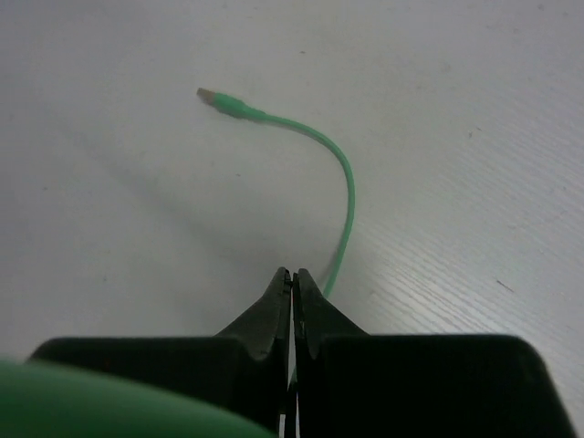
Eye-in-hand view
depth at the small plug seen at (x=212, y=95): 22.3 cm
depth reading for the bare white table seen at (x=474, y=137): 19.3 cm
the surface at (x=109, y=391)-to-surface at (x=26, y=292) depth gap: 19.0 cm
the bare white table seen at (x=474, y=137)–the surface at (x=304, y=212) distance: 10.1 cm
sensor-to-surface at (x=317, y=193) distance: 20.2 cm
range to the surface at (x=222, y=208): 21.0 cm
